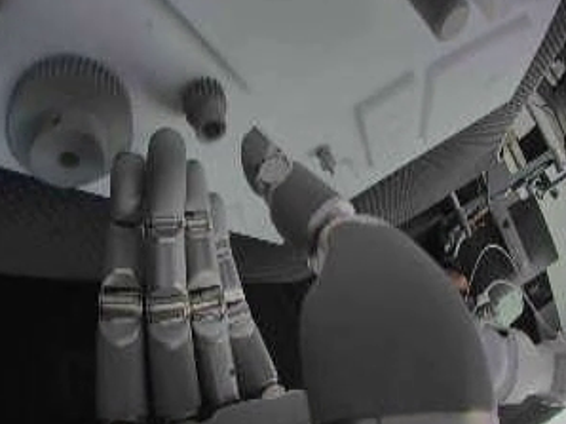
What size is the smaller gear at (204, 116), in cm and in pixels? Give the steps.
Actual size ≈ 2.6 cm
Edge pixels: (204, 77), (204, 139)
Apparent size = 139 - 77 = 62 px
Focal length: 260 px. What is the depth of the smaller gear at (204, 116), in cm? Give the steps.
Depth = focal length × actual size / apparent size = 260 × 2.6 / 62 = 10.9 cm
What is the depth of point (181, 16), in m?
0.081
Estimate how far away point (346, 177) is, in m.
0.284
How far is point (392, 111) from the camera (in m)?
0.189
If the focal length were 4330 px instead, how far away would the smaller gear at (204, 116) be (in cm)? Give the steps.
Depth = focal length × actual size / apparent size = 4330 × 2.6 / 62 = 181.6 cm
